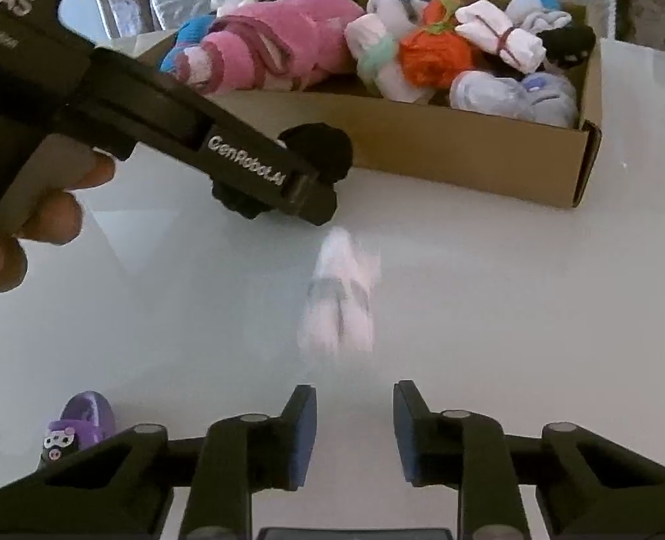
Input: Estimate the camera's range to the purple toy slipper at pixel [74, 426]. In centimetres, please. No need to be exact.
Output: 16 centimetres.
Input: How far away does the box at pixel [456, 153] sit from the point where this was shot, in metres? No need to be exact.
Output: 0.22 metres.
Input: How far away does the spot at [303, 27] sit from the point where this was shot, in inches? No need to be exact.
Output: 10 inches.
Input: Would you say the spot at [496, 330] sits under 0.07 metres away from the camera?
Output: Nope.
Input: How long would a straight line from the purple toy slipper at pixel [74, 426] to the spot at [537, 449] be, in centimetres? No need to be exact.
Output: 16 centimetres.
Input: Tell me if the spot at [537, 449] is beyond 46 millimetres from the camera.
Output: Yep.
